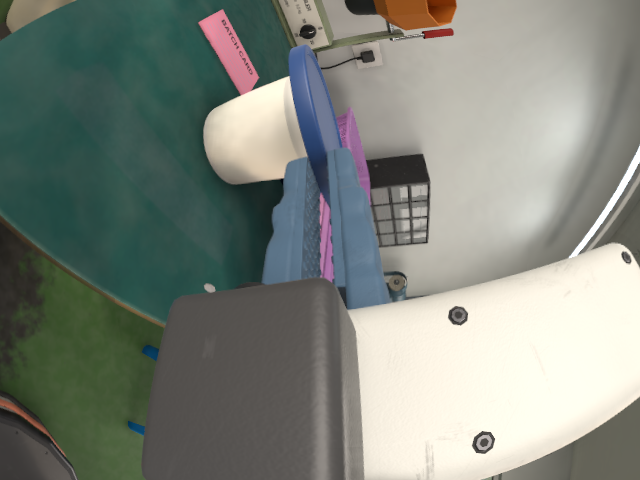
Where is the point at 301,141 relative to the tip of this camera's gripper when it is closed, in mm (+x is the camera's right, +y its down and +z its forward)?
(-13, -48, 79)

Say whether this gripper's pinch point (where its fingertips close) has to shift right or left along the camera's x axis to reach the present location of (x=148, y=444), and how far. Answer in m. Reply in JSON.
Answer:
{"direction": "left", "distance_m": 0.023}

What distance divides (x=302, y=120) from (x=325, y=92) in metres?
0.10

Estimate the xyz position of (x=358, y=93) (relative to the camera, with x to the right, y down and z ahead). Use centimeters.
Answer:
(13.0, -49.5, 79.6)

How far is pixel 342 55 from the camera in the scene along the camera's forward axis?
68.5 centimetres

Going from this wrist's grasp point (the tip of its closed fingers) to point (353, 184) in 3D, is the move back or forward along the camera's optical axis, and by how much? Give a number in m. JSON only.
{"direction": "back", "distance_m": 0.032}

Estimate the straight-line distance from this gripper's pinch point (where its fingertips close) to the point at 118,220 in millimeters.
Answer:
140

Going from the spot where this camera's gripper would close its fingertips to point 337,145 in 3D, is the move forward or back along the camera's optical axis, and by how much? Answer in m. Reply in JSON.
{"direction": "forward", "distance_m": 0.066}

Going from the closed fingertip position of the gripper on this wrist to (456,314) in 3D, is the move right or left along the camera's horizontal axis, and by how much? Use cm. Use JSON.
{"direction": "right", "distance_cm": 3.0}

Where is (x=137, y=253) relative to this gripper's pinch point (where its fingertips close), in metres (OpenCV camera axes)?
(-0.131, 0.044, 0.030)

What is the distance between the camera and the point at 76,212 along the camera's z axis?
0.12 m

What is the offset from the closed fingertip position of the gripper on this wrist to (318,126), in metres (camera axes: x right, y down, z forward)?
(0.002, -0.019, -0.016)

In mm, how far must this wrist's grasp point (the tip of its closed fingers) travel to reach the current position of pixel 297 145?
96

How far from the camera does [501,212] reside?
3.859ft

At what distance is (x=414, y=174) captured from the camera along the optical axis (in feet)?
2.91

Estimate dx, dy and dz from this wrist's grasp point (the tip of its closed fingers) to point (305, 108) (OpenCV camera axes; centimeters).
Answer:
(-0.4, -2.7, -1.9)

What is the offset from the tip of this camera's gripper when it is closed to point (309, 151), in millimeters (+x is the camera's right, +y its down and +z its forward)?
(-2, -8, -11)

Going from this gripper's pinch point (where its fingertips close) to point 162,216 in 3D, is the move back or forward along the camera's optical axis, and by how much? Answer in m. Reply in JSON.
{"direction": "forward", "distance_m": 0.056}

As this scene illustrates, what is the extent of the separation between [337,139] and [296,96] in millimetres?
99

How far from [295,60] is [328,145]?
0.05 meters
